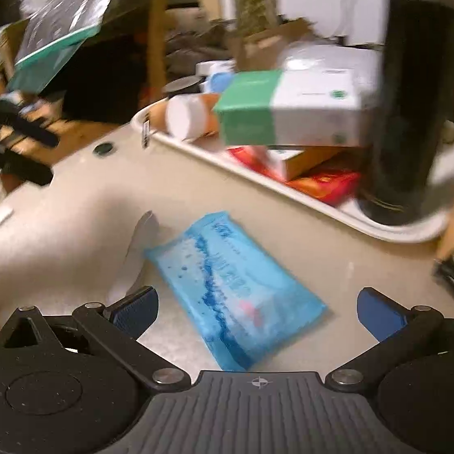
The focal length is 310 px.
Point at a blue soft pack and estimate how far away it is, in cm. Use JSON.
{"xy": [243, 305], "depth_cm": 19.1}
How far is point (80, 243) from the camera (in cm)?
25.5
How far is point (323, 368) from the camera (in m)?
0.170
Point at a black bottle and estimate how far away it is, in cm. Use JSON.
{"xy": [411, 7], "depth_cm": 14.1}
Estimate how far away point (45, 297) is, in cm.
21.0
